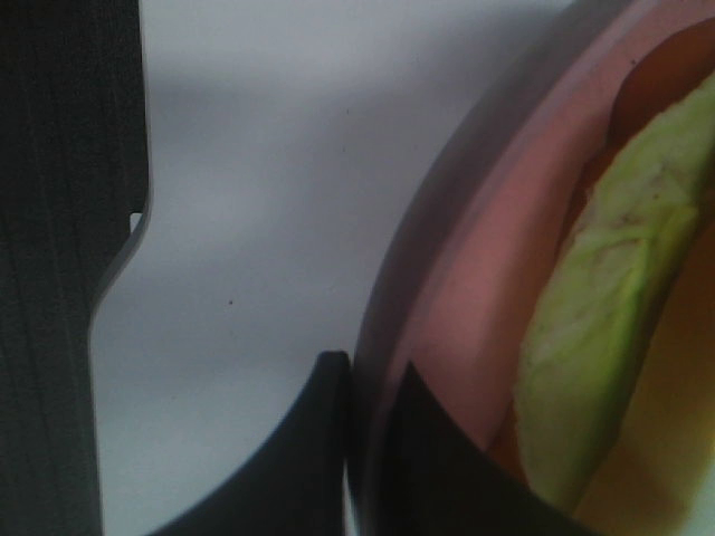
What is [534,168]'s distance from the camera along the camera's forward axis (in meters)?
0.10

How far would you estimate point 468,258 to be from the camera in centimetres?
10.9

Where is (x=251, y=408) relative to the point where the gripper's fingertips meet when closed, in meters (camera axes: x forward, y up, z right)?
(0.134, -0.042, -0.048)

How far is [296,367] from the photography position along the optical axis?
0.833ft

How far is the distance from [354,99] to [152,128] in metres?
0.07

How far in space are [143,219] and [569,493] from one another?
0.537ft

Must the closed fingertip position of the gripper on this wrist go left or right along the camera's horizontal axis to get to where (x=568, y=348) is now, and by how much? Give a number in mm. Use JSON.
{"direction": "right", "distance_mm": 40}

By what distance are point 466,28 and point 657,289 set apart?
0.14 metres

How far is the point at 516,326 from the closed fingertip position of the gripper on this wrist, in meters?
0.04

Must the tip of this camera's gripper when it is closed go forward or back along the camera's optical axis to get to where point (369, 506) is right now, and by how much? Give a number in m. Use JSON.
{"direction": "back", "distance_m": 0.024}

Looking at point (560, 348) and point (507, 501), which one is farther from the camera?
point (560, 348)

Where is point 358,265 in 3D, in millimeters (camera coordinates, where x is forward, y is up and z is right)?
(242, -8, 0)

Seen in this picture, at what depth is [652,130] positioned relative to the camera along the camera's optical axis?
3.97 inches

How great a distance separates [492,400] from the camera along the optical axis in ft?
0.41

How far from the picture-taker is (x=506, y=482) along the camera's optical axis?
0.07 m

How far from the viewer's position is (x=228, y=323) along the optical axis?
231 millimetres

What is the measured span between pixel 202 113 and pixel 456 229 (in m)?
0.14

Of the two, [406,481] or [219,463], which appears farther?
[219,463]

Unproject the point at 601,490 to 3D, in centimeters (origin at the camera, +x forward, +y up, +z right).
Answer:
(10.7, -4.6, 4.6)

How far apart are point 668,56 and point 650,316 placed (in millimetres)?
47

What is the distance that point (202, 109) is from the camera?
19.1cm

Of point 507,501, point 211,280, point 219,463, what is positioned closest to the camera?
point 507,501

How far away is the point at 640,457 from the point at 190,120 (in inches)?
6.39

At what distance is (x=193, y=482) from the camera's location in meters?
0.26

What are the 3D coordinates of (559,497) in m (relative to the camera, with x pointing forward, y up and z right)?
(0.111, -0.050, 0.040)

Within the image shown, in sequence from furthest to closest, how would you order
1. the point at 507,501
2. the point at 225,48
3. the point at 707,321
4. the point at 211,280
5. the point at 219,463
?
the point at 219,463 > the point at 211,280 > the point at 225,48 > the point at 707,321 > the point at 507,501

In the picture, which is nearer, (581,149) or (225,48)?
(581,149)
